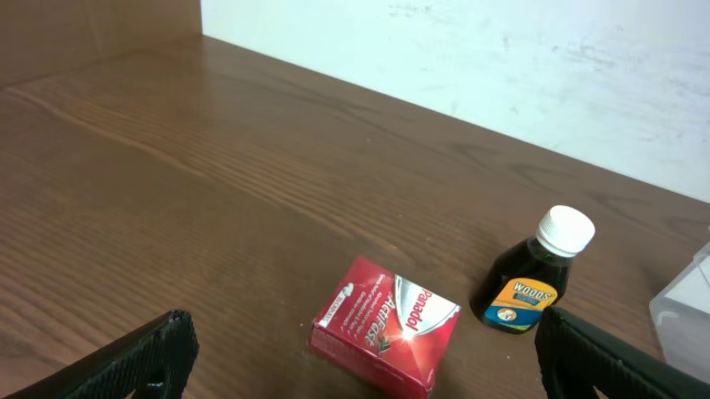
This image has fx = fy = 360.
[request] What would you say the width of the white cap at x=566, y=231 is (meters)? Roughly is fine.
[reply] roughly 0.03 meters
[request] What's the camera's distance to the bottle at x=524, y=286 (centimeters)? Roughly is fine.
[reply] 26 centimeters, roughly.
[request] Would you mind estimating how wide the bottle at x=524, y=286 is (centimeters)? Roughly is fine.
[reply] roughly 5 centimeters
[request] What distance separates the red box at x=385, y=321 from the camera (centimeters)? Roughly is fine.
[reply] It's about 24 centimeters away.
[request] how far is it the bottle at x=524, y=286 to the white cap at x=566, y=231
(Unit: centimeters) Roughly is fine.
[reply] Roughly 5 centimeters.
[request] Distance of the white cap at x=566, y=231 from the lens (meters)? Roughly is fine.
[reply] Estimated at 0.23 meters.
